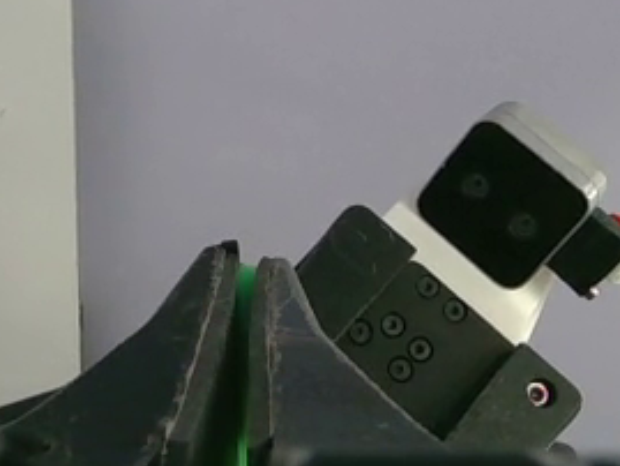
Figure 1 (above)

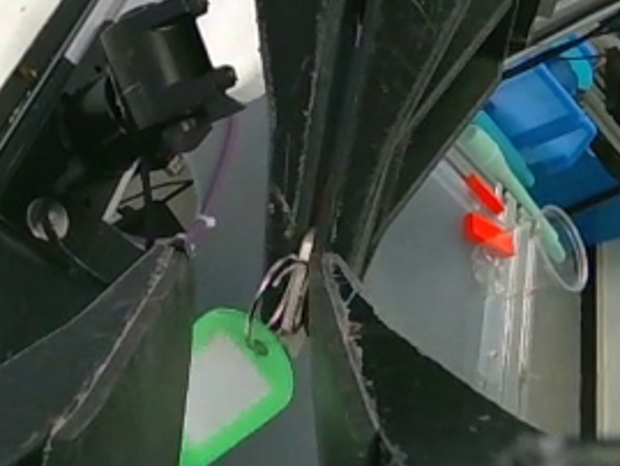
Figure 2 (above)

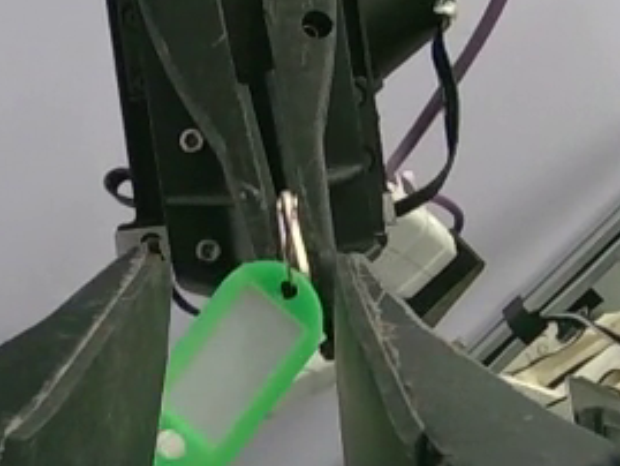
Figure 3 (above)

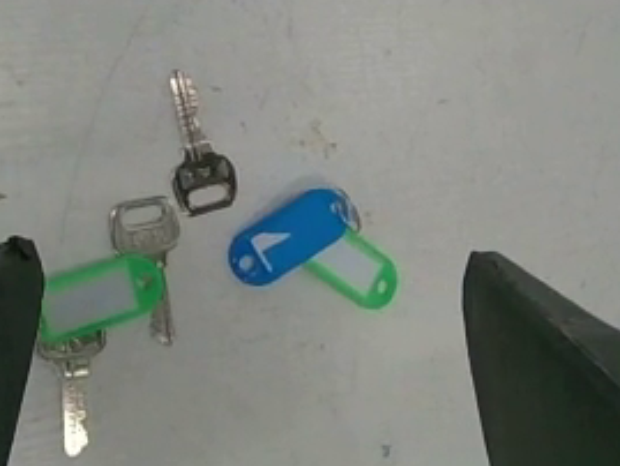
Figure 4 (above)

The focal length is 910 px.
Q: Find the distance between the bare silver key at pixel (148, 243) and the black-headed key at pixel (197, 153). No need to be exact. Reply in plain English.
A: I'd say 0.04 m.
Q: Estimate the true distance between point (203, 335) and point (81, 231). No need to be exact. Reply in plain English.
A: Approximately 0.06 m.
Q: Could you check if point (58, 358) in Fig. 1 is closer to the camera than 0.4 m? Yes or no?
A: no
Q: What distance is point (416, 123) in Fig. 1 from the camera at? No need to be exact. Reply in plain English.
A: Estimated at 0.79 m.
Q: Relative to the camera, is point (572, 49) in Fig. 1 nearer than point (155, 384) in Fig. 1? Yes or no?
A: no
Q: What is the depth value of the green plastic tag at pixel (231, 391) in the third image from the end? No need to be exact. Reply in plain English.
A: It's about 0.16 m away.
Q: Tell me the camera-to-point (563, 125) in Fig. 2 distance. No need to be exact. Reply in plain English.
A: 1.14 m.
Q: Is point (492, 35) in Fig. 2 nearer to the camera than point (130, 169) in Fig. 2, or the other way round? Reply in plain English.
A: That would be point (492, 35) in Fig. 2.
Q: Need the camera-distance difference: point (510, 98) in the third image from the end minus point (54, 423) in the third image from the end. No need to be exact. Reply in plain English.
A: Point (510, 98) in the third image from the end is 1.03 m farther back.
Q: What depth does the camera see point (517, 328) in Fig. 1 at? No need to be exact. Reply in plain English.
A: I'd estimate 0.26 m.
